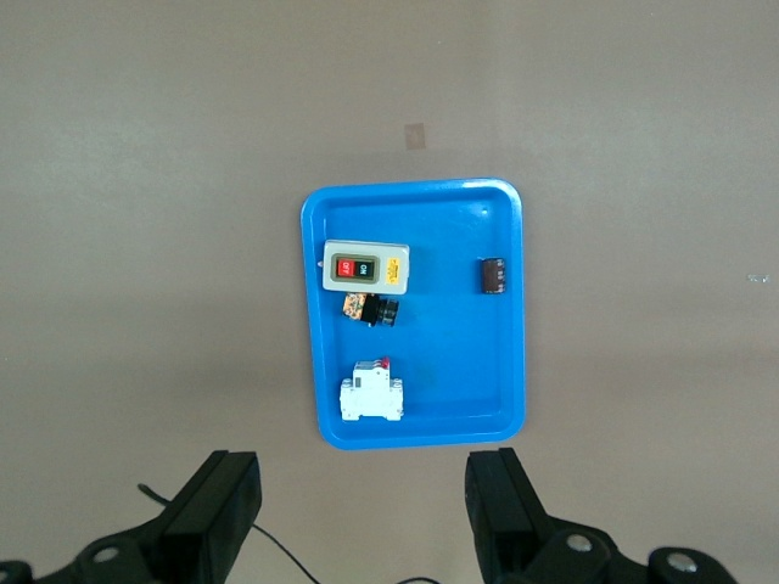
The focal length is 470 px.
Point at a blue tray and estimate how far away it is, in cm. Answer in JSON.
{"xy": [453, 346], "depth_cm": 61.7}
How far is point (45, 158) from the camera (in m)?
0.576
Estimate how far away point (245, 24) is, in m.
0.551
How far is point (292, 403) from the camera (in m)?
0.630
